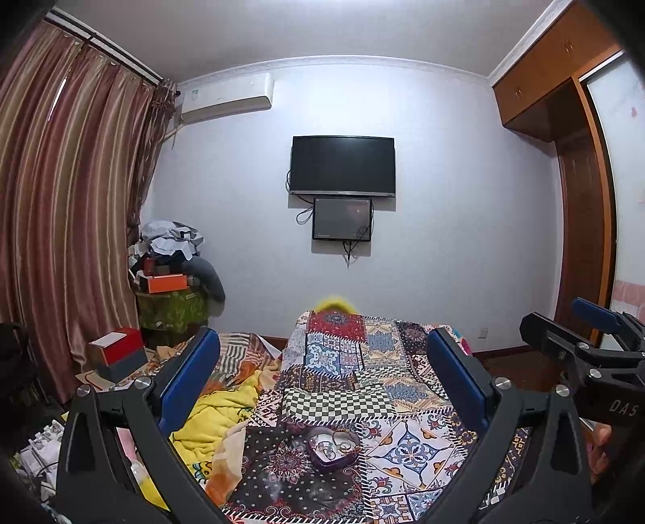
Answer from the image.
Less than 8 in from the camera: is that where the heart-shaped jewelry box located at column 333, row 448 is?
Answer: Nope
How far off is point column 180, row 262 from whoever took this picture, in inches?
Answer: 58.9 in
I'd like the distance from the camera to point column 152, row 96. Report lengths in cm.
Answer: 147.7 cm
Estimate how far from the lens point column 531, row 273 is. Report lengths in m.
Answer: 1.612 m
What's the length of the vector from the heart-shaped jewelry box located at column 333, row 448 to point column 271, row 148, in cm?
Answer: 186.4 cm
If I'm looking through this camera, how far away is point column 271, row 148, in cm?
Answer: 172.8 cm
